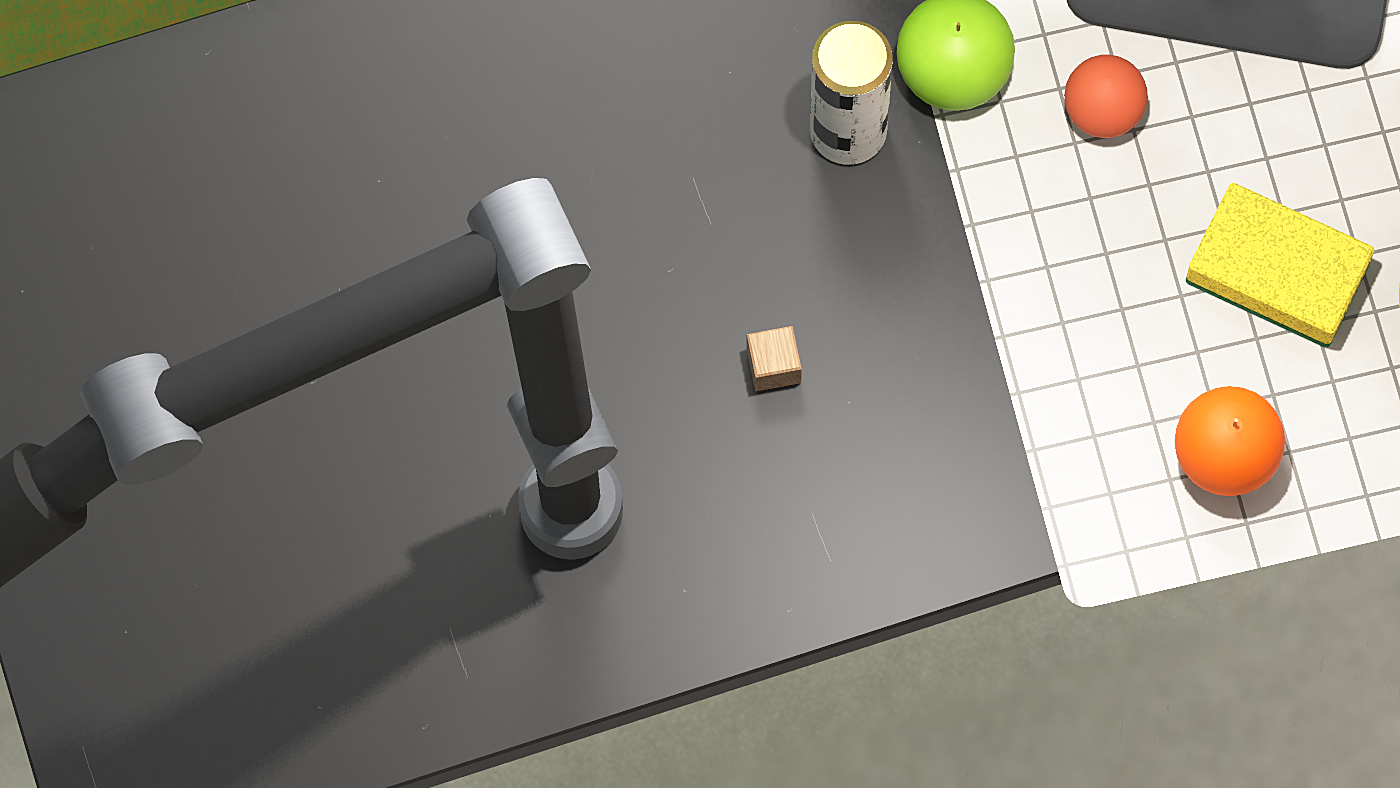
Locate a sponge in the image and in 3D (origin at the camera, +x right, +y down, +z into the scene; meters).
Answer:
(1279, 265), at (0.390, -0.086, 3.227)

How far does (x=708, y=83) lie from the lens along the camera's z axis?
3.308 metres

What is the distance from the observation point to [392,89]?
3.308m

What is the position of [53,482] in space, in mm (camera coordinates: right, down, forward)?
(-370, 51, 2744)

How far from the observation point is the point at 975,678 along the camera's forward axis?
3994 mm

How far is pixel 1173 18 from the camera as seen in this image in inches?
130.28

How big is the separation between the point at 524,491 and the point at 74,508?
48.4cm

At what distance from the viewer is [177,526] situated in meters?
3.207

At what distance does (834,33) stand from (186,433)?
0.646 meters

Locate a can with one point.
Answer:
(850, 92)

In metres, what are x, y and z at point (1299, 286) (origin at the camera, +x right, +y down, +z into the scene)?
(0.402, -0.072, 3.222)

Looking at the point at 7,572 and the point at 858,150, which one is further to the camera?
the point at 858,150

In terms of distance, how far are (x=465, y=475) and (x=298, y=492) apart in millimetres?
112

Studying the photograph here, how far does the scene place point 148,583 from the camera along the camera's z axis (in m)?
3.195

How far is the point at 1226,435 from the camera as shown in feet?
10.340

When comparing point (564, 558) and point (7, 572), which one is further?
point (564, 558)

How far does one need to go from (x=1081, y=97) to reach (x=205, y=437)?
0.634 meters

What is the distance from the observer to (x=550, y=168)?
3.288 m
